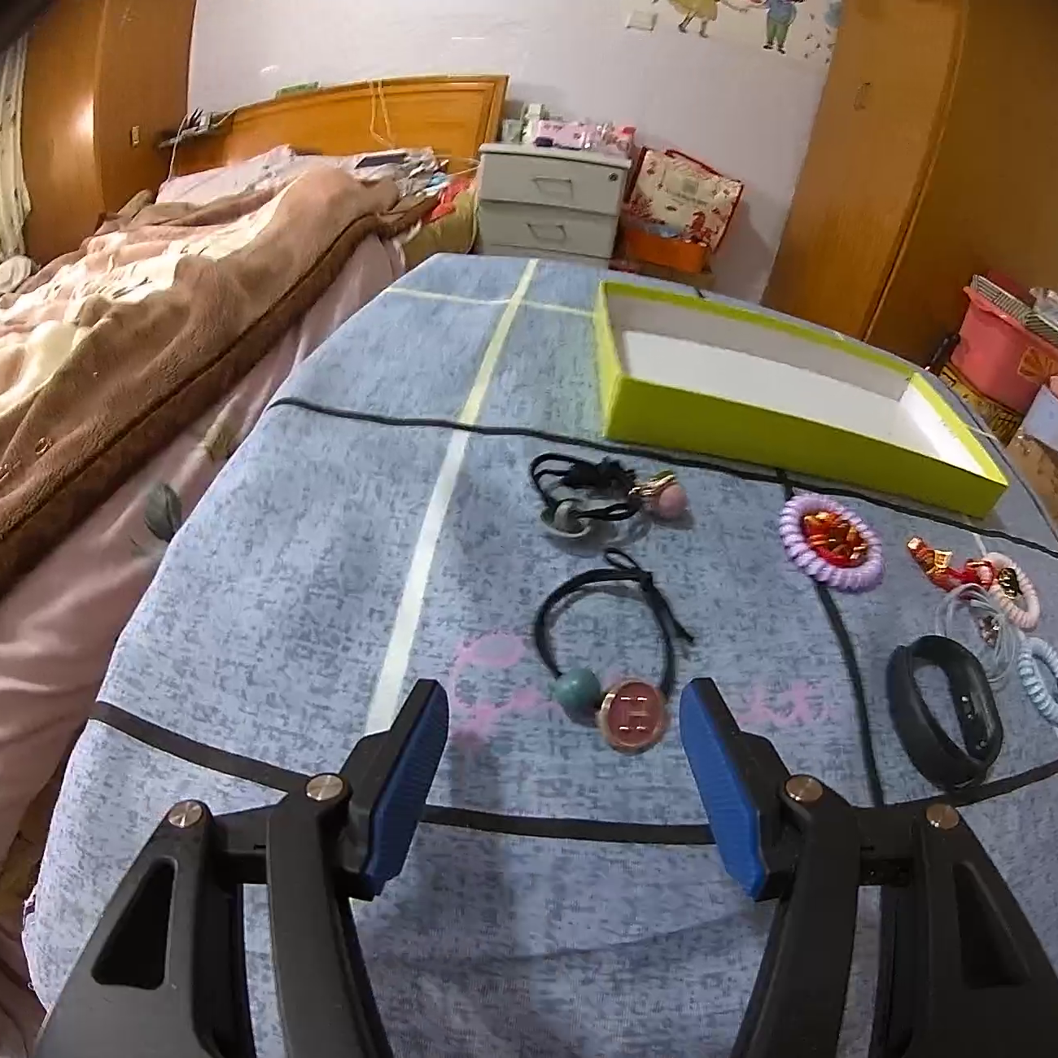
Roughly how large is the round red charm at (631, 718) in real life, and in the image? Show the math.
Actual size ≈ 2.1 cm
Edge pixels: (616, 750), (649, 684)
Apparent size = √((649 - 616)² + (750 - 684)²) = 74 px
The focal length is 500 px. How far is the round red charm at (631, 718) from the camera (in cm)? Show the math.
Depth = focal length · actual size / apparent size = 500 · 2.1 / 74 = 14.2 cm
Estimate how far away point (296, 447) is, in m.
0.188
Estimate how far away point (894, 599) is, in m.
0.186
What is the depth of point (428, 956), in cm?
8.6
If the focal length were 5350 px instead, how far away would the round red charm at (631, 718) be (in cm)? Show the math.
Depth = focal length · actual size / apparent size = 5350 · 2.1 / 74 = 151.8 cm
